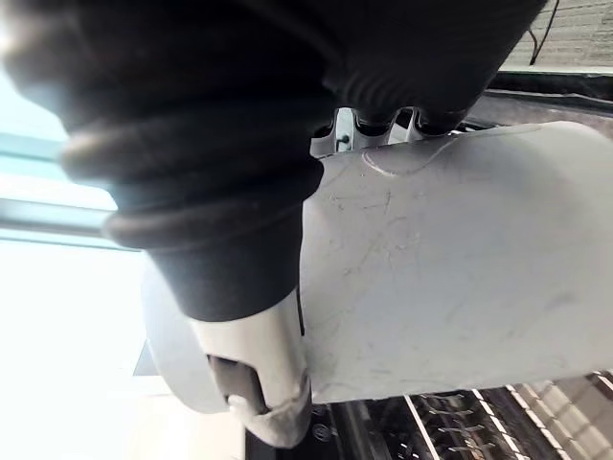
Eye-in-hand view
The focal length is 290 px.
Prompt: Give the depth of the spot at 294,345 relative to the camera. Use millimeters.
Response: 78

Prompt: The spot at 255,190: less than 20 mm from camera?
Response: No.

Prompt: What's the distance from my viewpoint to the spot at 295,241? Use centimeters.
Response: 6.8

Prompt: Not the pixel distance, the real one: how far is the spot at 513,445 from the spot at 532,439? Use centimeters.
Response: 2.2

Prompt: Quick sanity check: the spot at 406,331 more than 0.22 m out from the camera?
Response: No.

